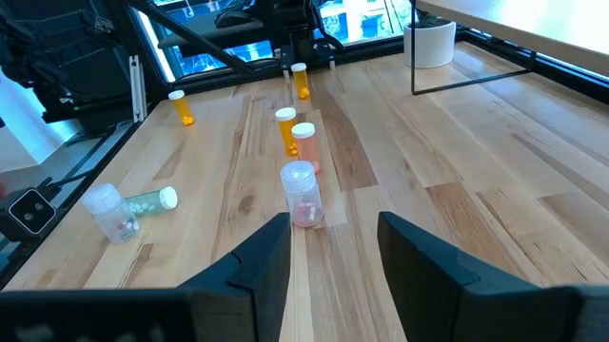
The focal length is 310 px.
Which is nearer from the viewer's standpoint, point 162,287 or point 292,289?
point 292,289

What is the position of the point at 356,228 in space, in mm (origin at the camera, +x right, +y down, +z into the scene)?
(44, 55, 297)

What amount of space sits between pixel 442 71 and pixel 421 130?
22.1 centimetres

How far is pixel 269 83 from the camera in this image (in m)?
0.684

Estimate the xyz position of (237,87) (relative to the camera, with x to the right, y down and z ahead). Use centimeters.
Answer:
(-16.8, -19.2, 69.7)

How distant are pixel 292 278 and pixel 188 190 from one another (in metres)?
0.209

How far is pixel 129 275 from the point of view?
0.968 feet

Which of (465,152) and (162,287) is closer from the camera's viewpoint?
(162,287)

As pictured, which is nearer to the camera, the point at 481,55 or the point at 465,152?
the point at 465,152

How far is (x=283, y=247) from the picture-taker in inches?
3.30

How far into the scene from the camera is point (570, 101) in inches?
16.35

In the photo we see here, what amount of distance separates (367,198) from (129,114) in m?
0.652

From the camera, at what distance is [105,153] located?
533mm

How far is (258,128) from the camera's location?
0.510 metres

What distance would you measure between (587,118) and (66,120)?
39.31 inches

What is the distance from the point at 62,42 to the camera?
667 mm

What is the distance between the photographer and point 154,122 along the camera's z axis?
61.7 cm

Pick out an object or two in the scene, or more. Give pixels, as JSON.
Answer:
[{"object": "orange bottles", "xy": [288, 130]}]
